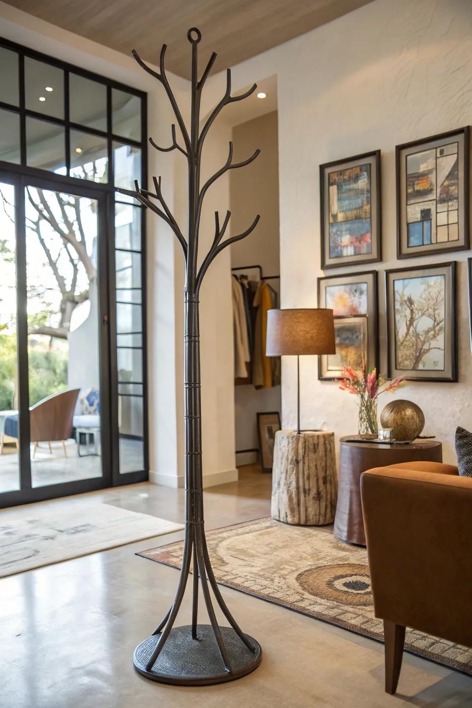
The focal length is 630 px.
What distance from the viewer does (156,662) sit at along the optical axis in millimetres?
2064

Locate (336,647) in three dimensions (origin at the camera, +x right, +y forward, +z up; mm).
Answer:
(354, 2240, -1036)

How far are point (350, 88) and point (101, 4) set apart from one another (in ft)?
5.63

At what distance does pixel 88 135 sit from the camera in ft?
16.2

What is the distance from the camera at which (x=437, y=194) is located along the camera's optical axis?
371 centimetres

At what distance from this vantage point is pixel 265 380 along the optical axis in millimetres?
6016

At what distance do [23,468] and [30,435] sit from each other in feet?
0.78

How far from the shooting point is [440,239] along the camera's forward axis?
3701 millimetres

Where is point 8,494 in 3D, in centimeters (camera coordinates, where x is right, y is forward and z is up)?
(-160, 447, -99)

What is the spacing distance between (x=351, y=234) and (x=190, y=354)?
2334 mm

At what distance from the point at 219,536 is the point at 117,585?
868mm

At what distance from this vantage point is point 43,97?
467 cm

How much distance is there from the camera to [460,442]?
1985mm

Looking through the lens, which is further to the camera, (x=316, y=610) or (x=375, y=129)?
(x=375, y=129)

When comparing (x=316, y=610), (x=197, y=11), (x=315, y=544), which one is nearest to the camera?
(x=316, y=610)

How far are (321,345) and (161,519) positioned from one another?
1.51 m

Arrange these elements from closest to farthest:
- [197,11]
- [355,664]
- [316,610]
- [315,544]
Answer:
1. [355,664]
2. [316,610]
3. [315,544]
4. [197,11]

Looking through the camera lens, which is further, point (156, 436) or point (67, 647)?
point (156, 436)

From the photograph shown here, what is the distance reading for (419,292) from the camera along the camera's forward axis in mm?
3801

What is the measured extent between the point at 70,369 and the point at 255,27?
9.16 ft

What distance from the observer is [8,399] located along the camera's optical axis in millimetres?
4484

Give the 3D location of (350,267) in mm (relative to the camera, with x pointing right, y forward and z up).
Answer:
(754, 4180, 572)
